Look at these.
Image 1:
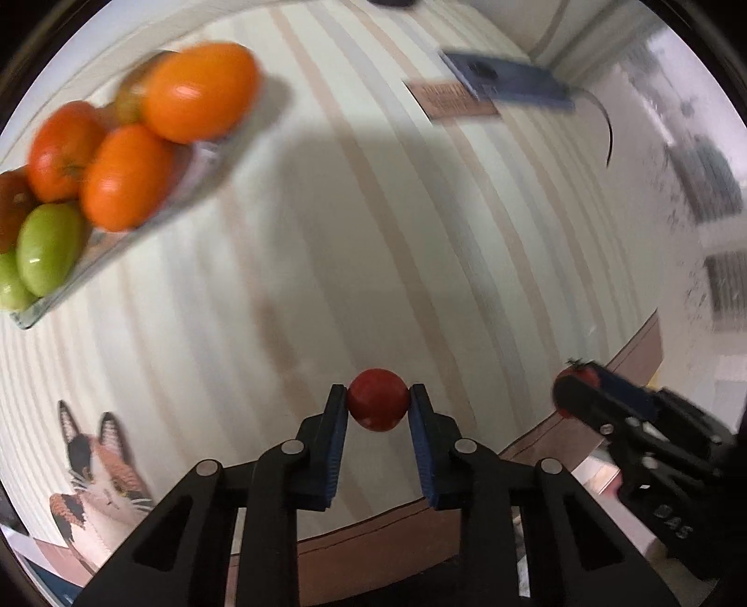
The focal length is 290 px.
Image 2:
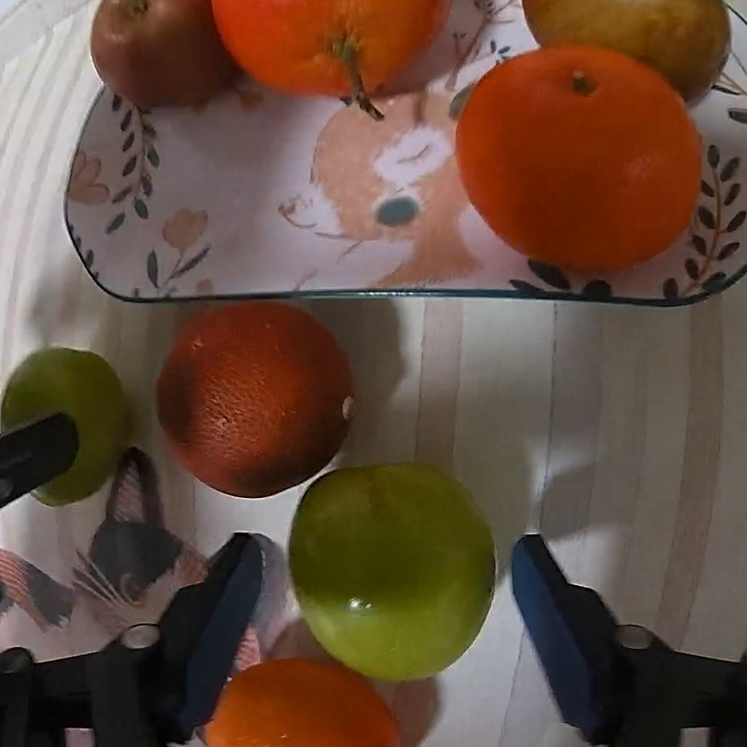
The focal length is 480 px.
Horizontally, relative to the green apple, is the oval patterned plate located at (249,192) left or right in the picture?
Left
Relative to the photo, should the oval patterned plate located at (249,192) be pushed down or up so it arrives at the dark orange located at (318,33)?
Up
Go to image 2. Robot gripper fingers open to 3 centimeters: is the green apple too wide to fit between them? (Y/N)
Y
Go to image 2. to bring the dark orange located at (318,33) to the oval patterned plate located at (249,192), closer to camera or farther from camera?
Farther
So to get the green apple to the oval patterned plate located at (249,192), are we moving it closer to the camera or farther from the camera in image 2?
Farther
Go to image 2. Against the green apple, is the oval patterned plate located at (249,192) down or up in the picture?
Up
